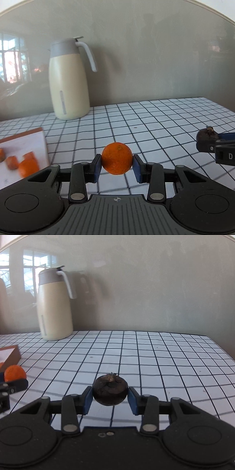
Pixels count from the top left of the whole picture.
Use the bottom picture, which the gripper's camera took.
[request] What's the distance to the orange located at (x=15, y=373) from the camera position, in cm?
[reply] 16.0 centimetres
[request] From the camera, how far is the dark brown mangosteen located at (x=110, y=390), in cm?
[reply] 13.2 centimetres
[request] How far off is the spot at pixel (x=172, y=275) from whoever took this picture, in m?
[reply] 0.456 metres
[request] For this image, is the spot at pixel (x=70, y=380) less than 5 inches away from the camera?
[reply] No
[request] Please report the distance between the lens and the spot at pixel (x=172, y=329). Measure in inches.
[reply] 22.0 inches
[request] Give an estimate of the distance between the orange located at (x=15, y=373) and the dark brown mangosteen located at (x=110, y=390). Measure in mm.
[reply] 149 millimetres
